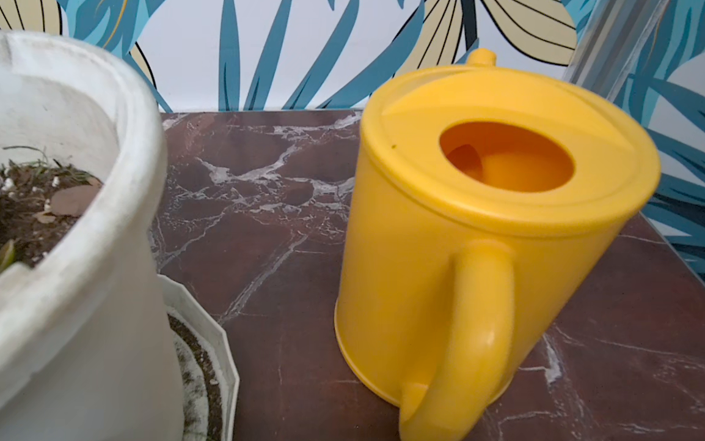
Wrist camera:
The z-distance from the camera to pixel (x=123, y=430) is 104mm.
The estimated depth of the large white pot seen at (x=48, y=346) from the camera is 56mm.
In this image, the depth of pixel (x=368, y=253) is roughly 164mm.
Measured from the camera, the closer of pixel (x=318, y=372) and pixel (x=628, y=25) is pixel (x=318, y=372).
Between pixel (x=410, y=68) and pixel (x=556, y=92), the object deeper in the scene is pixel (x=410, y=68).
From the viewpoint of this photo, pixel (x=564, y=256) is 138mm away.
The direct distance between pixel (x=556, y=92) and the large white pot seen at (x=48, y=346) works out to 175mm.
